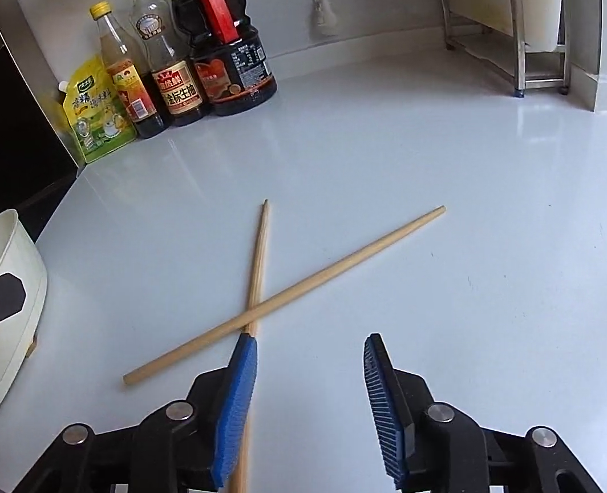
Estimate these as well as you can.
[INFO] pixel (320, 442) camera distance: 149 mm
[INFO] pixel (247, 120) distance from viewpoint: 436 mm
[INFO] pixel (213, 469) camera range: 62 mm
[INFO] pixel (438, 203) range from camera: 237 mm
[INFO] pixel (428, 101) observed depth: 349 mm
